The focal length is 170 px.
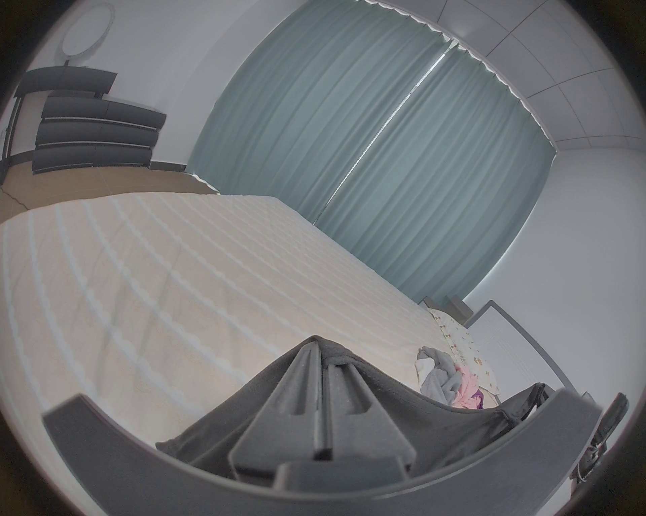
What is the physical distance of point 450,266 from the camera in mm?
1426

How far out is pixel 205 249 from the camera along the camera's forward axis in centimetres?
37.5

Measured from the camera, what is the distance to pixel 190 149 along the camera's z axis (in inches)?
56.62

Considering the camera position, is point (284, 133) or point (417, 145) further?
point (284, 133)

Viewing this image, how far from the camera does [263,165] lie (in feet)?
4.711

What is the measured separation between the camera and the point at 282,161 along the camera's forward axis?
1.396 meters

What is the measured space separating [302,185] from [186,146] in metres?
1.416

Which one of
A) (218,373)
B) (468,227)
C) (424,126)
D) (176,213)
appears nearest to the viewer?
(218,373)

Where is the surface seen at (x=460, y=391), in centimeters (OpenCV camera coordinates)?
(44.1, 43.1, 37.4)

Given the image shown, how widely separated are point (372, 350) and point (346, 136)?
1.491m

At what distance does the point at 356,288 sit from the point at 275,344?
0.518 m

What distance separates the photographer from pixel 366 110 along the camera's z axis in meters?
1.143

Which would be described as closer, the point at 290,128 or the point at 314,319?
the point at 314,319

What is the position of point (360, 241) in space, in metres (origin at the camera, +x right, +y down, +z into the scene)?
(0.331, -0.142, 1.489)

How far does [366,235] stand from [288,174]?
0.871m

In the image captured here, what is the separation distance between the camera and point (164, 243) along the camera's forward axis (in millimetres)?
297

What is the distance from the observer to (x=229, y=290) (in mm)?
329

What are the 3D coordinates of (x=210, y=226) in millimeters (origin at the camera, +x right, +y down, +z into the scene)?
(-332, -92, 456)

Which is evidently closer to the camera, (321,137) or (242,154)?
(321,137)

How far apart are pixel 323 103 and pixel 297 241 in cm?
131.2

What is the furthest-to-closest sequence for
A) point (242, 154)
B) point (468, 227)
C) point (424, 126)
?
point (242, 154) → point (468, 227) → point (424, 126)

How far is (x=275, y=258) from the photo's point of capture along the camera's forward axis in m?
0.541

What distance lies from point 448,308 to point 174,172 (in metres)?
3.216
